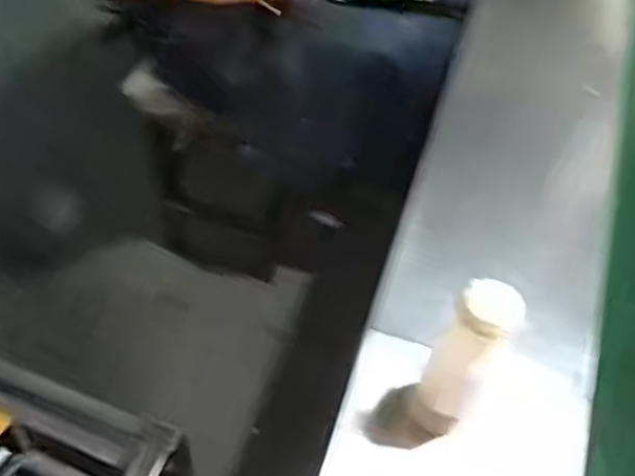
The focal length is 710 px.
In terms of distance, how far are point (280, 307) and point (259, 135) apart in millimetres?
350

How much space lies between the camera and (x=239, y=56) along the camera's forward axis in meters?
1.32

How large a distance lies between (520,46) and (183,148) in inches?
27.63

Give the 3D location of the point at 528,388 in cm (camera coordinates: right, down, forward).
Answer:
(20.6, 14.8, 70.6)

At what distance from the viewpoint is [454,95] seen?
945 mm

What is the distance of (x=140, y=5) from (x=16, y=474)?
0.78 metres

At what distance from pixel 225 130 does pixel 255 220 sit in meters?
0.19

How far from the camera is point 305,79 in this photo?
1.35 metres

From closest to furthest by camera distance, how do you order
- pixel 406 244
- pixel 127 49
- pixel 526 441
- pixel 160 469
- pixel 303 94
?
pixel 526 441
pixel 406 244
pixel 160 469
pixel 127 49
pixel 303 94

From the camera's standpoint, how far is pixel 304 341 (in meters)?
1.43

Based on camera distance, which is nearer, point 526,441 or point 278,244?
point 526,441

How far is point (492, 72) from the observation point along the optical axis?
93.4 cm

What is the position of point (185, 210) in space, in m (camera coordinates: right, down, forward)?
(-0.269, -0.057, 1.436)

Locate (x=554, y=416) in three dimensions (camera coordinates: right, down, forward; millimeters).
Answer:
(228, 172, 694)

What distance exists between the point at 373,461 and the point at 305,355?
2.524ft

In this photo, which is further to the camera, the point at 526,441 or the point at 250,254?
the point at 250,254

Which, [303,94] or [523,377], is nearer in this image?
[523,377]

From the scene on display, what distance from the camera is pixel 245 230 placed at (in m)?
1.45

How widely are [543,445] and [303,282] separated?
2.635ft

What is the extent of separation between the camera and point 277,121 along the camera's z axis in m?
1.40

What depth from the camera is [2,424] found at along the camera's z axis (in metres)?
0.94

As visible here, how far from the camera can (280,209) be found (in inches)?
56.78

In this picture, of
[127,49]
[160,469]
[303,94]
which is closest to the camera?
[160,469]
